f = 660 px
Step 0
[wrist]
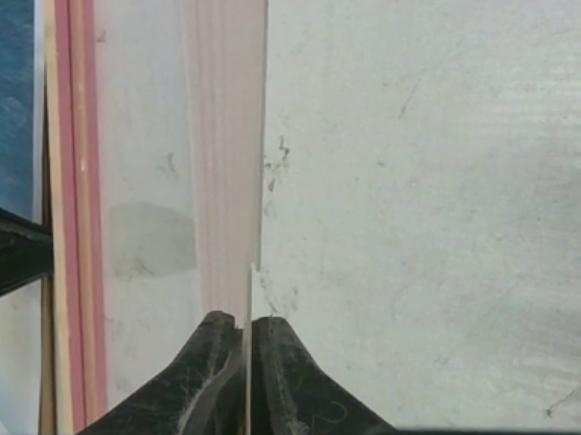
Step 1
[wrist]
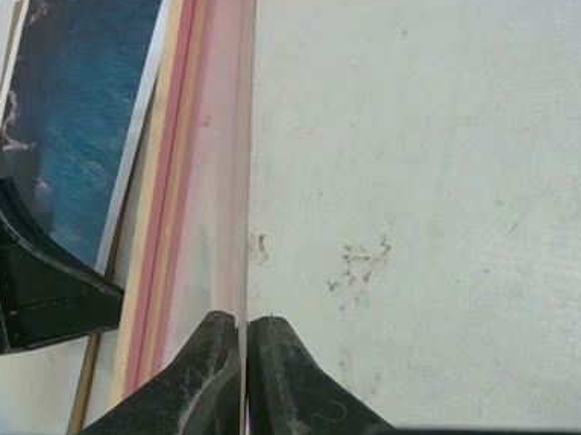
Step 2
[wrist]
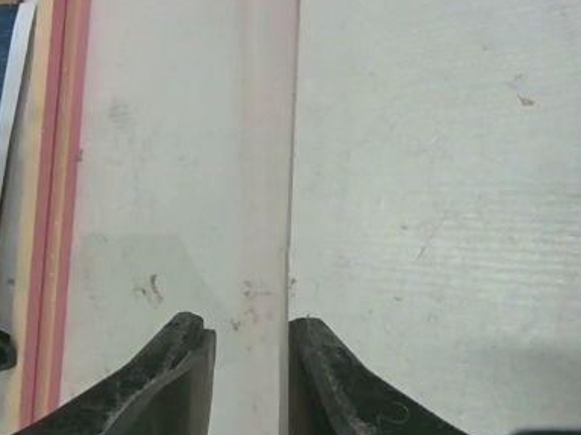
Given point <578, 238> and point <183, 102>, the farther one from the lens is point <183, 102>.
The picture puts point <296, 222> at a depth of 26.8 cm.
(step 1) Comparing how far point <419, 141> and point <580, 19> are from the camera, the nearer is point <580, 19>.
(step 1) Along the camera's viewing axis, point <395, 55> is 29.8 cm out.
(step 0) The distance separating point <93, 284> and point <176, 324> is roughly 8.0 cm.
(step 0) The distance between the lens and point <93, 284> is 37.7 cm.
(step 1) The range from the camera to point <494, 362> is 23.8 cm.
